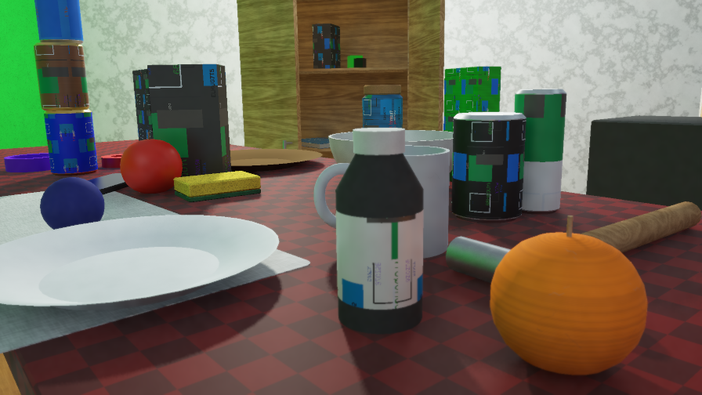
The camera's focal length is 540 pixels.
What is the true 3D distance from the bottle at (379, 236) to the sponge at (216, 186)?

44.7 cm

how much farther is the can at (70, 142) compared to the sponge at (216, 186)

21.0 cm

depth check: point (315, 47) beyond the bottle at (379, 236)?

yes

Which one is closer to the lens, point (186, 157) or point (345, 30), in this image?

point (186, 157)

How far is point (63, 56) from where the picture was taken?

88.9 cm

